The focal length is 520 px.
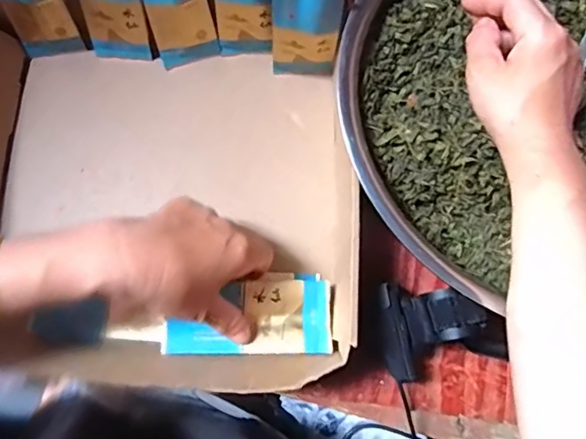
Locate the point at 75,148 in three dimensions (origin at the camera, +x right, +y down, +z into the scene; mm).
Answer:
(-198, -65, 456)

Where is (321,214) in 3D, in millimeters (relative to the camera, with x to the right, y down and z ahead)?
(23, -6, 454)

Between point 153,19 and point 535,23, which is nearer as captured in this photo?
point 535,23

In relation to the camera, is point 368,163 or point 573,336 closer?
point 573,336

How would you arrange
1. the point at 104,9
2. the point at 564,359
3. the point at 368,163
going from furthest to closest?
the point at 104,9 > the point at 368,163 > the point at 564,359

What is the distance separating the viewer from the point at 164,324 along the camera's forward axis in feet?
1.33

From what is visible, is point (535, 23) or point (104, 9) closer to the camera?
point (535, 23)

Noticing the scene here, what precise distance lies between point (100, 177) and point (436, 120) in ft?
0.94

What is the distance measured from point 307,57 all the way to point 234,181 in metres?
0.12

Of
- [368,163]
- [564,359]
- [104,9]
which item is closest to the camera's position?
[564,359]

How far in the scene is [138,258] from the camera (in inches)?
12.53

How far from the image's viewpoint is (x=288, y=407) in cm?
52.4

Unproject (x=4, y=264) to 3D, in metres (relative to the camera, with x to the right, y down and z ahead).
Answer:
(-0.169, 0.026, 0.298)

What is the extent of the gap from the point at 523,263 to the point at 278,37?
0.831ft

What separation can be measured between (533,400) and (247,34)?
344 millimetres

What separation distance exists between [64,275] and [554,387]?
0.937 feet

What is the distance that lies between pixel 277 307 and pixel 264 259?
45mm

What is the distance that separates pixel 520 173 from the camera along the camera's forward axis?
13.45 inches

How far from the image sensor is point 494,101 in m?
0.35

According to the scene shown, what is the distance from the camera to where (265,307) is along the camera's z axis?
1.369ft

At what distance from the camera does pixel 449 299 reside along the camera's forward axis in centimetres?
39.2

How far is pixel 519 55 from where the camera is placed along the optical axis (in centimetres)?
34.6

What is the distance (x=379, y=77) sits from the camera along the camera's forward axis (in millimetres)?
404
